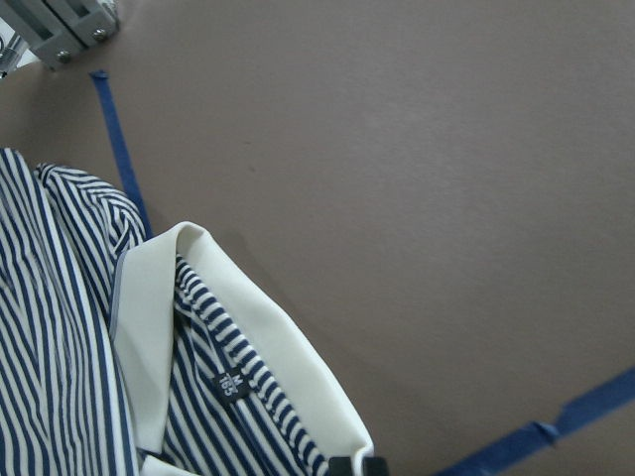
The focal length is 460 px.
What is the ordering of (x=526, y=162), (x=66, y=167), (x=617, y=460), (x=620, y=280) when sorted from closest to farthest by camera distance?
(x=617, y=460)
(x=620, y=280)
(x=526, y=162)
(x=66, y=167)

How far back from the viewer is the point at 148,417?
0.635ft

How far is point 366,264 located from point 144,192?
152 mm

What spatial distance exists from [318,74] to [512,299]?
0.178 metres

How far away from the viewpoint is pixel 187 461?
0.613 feet

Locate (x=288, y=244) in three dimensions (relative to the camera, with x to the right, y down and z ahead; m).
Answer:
(-0.016, 0.004, 0.242)

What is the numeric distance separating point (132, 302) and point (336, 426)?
11.0cm

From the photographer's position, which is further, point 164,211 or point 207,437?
point 164,211

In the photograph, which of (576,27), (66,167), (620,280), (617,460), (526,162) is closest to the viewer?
(617,460)

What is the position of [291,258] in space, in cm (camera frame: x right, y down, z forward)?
(-1.4, 1.1, 23.7)

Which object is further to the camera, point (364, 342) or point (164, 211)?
point (164, 211)

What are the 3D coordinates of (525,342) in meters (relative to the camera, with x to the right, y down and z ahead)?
(0.085, 0.044, 0.190)

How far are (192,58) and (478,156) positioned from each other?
215 mm

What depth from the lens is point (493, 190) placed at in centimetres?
22.2

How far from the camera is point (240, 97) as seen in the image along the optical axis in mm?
299

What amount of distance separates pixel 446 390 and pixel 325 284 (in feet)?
0.240

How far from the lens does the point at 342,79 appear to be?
0.920 feet

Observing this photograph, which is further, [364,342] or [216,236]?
[216,236]

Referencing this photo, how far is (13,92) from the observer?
37.2cm

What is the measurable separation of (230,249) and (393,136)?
10.9cm

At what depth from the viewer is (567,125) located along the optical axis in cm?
22.6

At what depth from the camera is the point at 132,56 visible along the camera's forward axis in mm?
349

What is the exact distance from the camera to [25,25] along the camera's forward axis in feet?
1.077
